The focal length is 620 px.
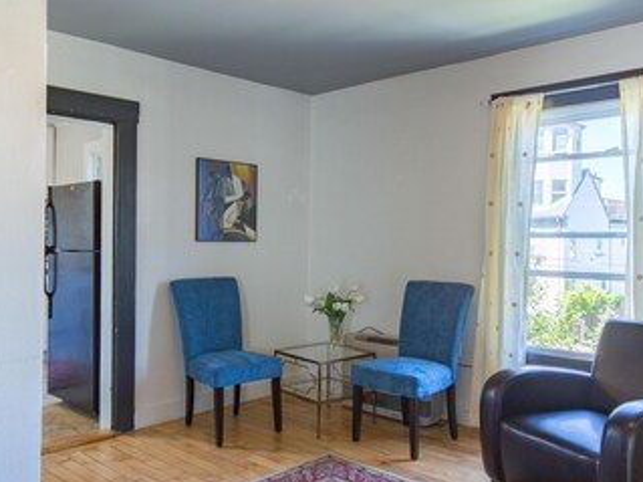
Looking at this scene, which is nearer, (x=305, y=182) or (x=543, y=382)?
(x=543, y=382)

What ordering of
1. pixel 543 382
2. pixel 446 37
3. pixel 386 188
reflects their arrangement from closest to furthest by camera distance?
pixel 543 382 → pixel 446 37 → pixel 386 188

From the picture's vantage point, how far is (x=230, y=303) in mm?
4401

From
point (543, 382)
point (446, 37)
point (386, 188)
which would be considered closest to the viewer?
point (543, 382)

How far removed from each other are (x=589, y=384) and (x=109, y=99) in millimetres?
3268

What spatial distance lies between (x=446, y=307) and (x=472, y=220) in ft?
2.09

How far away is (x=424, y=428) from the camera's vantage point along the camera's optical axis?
4.15 m

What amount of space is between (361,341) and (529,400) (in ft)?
5.66

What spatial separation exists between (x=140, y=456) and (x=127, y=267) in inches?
47.7

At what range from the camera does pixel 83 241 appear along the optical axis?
14.2 feet

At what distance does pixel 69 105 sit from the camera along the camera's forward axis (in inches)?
146

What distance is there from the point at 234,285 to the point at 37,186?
2.02m

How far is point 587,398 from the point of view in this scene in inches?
125

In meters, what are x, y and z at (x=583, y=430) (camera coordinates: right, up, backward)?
(1.17, -0.85, -2.75)

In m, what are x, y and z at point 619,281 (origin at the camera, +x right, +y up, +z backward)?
(1.73, -0.24, -3.61)

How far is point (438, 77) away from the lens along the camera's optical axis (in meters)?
4.42

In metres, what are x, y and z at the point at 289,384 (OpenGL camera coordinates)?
(-0.27, -1.18, -5.02)

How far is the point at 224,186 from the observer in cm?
460

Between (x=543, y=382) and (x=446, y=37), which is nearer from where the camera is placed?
(x=543, y=382)

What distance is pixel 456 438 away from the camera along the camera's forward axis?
3.92m

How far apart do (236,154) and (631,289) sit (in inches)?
112

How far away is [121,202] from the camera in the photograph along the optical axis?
13.1 ft

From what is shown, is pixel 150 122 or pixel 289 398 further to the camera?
pixel 289 398
